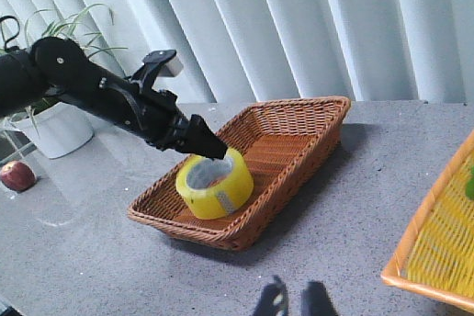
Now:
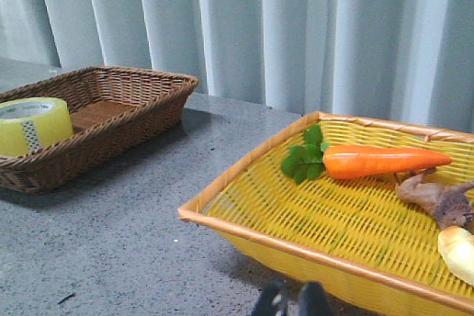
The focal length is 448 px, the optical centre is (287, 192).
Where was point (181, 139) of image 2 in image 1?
[345, 163]
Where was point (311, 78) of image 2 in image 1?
[467, 60]
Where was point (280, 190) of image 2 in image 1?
[470, 218]
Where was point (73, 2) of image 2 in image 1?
[215, 43]
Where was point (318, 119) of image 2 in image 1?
out of view
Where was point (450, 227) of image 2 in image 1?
out of view
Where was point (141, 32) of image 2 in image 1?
[280, 55]
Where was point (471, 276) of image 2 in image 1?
out of view
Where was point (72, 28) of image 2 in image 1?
[219, 66]
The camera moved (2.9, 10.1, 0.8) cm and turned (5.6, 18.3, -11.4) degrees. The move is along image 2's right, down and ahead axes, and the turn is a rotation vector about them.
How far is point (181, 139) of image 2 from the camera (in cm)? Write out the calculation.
In image 1: (345, 163)
Lens distortion: small
Corrected for the turn = (345, 163) rotated by (-5.6, -18.3, 11.4) degrees = (202, 205)
Disparity in y = 205 - 139 = 66 px
Pixels from centre = 205 - 192 = 13 px
Depth = (focal length * move down - pixels from centre * move ahead) / disparity = (448 * 10.1 - 13 * 0.8) / 66 = (4524.8 - 10.4) / 66 = 4514.4 / 66 = 68.4 cm
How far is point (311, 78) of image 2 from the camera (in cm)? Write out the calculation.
In image 1: (467, 60)
Lens distortion: small
Corrected for the turn = (467, 60) rotated by (-5.6, -18.3, 11.4) degrees = (330, 135)
Disparity in y = 135 - 78 = 57 px
Pixels from centre = 135 - 192 = -57 px
Depth = (focal length * move down - pixels from centre * move ahead) / disparity = (448 * 10.1 - (-57) * 0.8) / 57 = (4524.8 - (-45.6)) / 57 = 4570.4 / 57 = 80.2 cm
